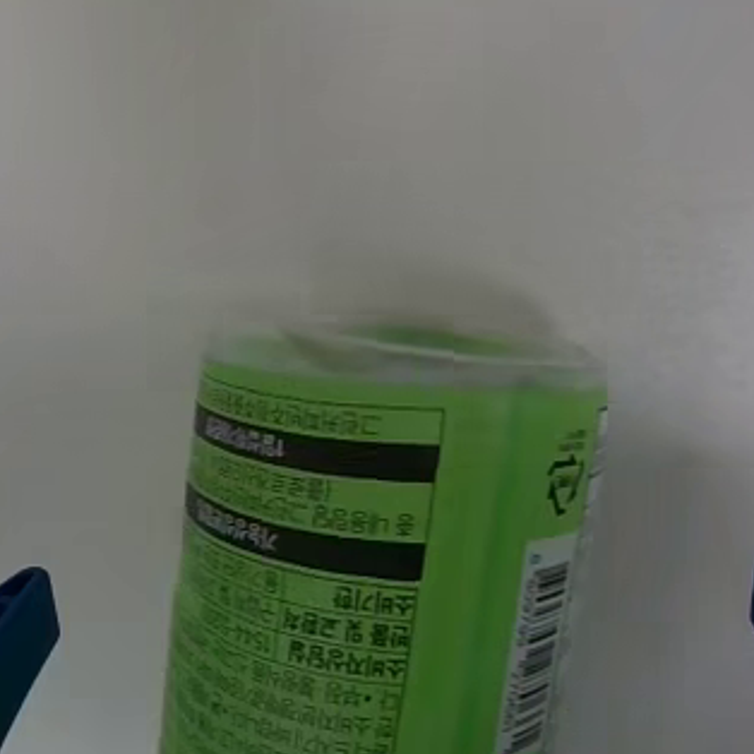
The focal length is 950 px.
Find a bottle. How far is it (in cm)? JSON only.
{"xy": [380, 702], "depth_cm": 12.2}
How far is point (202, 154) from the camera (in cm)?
18.2
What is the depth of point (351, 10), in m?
0.18
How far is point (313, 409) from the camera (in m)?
0.12
